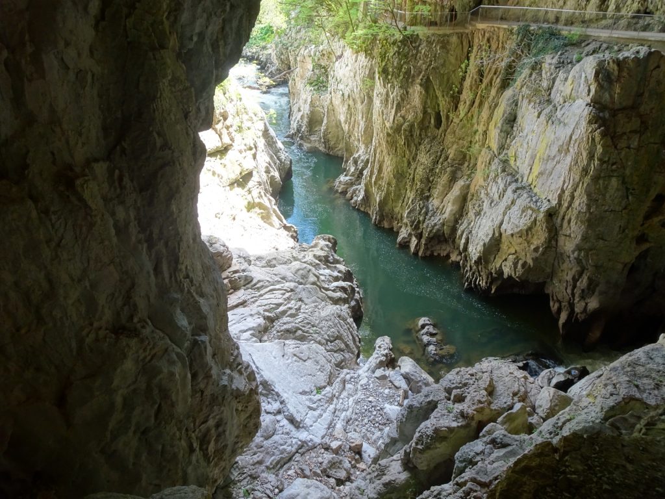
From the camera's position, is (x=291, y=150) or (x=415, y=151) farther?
(x=291, y=150)

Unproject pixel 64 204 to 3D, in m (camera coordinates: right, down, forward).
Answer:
(-2.11, -0.35, 3.54)

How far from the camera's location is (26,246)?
3330 millimetres

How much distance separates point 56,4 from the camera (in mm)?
3295

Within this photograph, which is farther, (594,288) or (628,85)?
(594,288)

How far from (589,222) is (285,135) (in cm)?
2448

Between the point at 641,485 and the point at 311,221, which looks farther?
the point at 311,221

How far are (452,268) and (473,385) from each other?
32.4ft

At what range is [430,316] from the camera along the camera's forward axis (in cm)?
1498

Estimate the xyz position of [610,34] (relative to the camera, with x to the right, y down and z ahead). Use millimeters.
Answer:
(7252, -5594, 11703)

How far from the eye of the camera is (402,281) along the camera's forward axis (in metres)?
17.0

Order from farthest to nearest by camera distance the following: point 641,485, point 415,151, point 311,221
point 311,221, point 415,151, point 641,485

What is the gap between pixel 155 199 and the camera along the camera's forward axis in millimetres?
4449

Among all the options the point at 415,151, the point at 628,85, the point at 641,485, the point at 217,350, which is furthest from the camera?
the point at 415,151

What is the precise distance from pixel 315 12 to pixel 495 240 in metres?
12.8

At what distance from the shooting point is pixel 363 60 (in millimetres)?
20547

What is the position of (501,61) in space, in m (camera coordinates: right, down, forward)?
(5.44, -6.04, 14.43)

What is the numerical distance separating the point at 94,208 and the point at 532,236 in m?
11.6

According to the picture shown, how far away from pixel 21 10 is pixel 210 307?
3.42m

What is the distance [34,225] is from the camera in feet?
11.0

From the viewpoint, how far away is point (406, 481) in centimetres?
662

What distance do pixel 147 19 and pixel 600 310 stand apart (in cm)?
1273

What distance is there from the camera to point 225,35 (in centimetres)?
527
